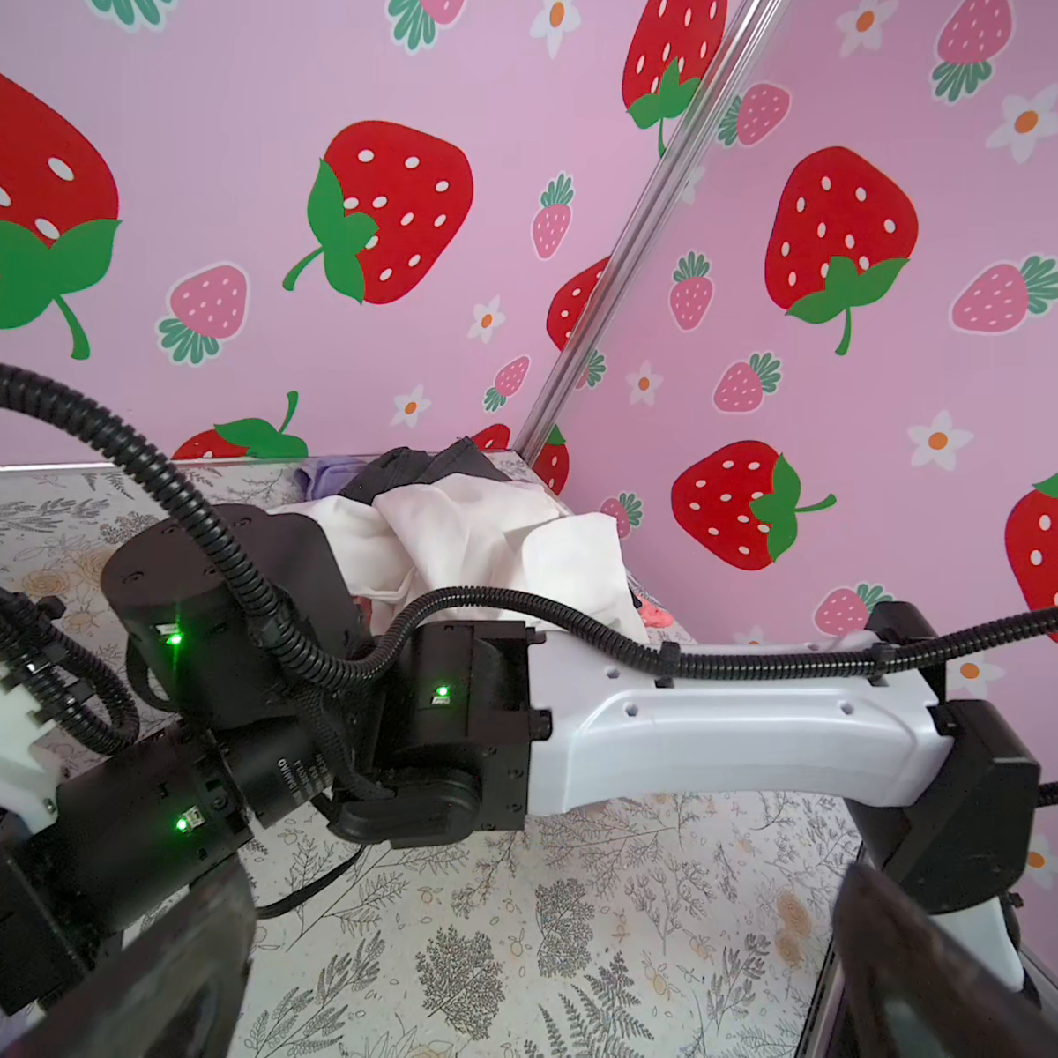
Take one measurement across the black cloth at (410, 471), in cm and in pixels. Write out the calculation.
Actual size ≈ 15.5 cm
Edge pixels: (351, 482), (488, 457)
Apparent size = √((488 − 351)² + (482 − 457)²) = 139 px
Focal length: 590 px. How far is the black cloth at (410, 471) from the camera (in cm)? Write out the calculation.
Distance = focal length × actual size ÷ apparent size = 590 × 15.5 ÷ 139 = 65.8 cm
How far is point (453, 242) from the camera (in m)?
0.647
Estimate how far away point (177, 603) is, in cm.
18.4
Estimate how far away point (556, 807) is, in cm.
22.7
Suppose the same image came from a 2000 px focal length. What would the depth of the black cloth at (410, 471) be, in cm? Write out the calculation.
Distance = focal length × actual size ÷ apparent size = 2000 × 15.5 ÷ 139 = 223.0 cm
